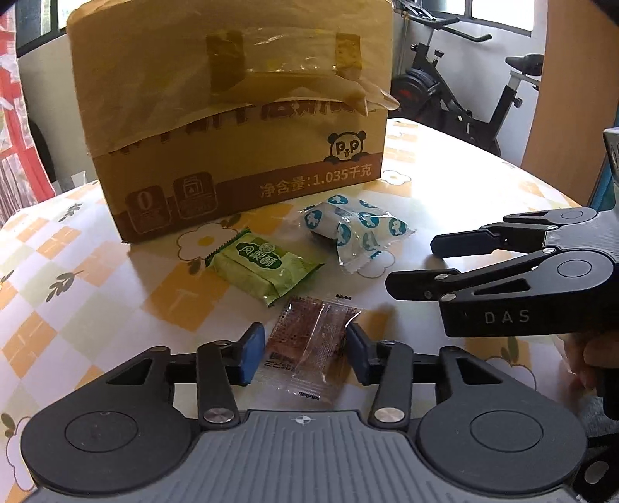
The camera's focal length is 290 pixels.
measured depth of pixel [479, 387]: 6.4 cm.
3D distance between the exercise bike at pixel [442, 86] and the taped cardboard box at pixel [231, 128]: 153.0 cm.
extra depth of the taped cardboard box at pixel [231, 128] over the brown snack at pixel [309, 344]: 5.1 cm.
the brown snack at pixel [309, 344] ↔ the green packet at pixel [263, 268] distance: 5.9 cm.
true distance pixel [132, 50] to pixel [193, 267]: 17.8 cm.
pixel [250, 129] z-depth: 22.2 cm.
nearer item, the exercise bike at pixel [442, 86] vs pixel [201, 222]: Pixel [201, 222].
